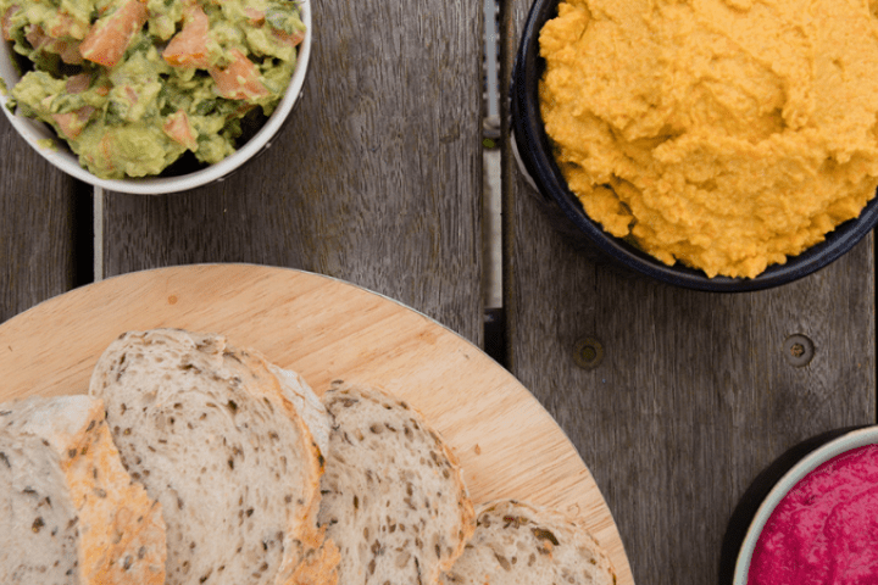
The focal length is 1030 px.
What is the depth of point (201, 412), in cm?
41.3
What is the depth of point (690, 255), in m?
0.378
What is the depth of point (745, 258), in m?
0.374
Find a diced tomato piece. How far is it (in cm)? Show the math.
Position in the image: (239, 78)
Endpoints: (211, 67), (266, 95)
Size in pixels = sqrt((266 - 211)**2 + (95 - 67)**2) = 62 px
Real size ~ 2.1 cm
Depth = focal length * real size / size in pixels = 1030 * 2.1 / 62 = 34.9 cm
